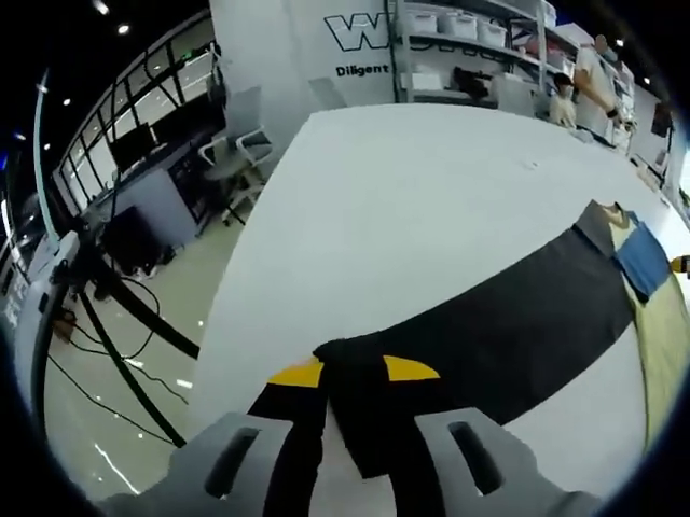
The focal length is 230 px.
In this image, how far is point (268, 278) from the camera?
0.199m

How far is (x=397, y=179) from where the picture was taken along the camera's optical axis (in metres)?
0.288

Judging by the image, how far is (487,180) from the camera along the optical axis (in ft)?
0.881

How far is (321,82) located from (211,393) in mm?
1881

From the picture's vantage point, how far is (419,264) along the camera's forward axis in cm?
18.6

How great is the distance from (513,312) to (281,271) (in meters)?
0.198

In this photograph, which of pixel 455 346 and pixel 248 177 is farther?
pixel 248 177

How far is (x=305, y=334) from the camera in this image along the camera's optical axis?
157 millimetres

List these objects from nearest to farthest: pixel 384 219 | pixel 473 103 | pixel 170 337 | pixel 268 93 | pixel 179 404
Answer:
1. pixel 384 219
2. pixel 170 337
3. pixel 179 404
4. pixel 473 103
5. pixel 268 93

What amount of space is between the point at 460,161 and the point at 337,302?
305 mm

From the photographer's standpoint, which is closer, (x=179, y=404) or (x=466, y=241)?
(x=466, y=241)

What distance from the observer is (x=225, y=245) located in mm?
1521

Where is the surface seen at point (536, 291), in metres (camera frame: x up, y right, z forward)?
(-0.028, 0.155, 0.142)

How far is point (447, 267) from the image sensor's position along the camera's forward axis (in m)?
0.179

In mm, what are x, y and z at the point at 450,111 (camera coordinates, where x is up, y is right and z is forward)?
(497, 337, 604)

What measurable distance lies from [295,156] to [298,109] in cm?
197.6

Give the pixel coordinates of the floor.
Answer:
(151,355)

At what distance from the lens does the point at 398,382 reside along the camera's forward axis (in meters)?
0.082
